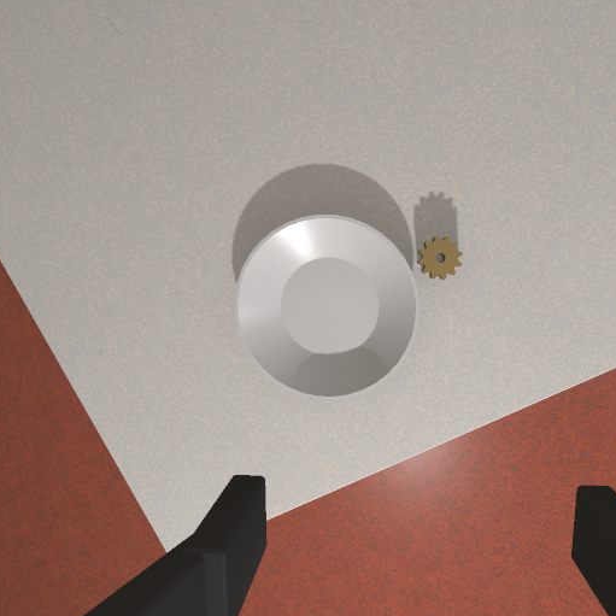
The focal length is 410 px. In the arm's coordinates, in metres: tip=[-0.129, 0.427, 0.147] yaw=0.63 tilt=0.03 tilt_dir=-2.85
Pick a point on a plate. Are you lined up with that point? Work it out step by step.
Plate: at (327, 306)
Going straight down, the gripper lands at: (401, 340)
Error right in the image ≈ -0.065 m
Error up in the image ≈ 0.025 m
Image right, in the arm's axes = (cos(yaw), sin(yaw)) = (cos(0.63), sin(0.63)) = (0.808, 0.589)
Image up, in the arm's axes = (-sin(yaw), cos(yaw)) = (-0.589, 0.808)
Move = error right · image right + error up · image up = -0.065 · (0.808, 0.589) + 0.025 · (-0.589, 0.808) = (-0.067, -0.018) m
Goal = tip + move = (-0.129, 0.427) + (-0.067, -0.018) = (-0.196, 0.409) m
Distance to move = √((-0.067)² + (-0.018)²) = 0.069 m
Lined up (within 0.02 m)? 0.069 ≥ 0.02, so no
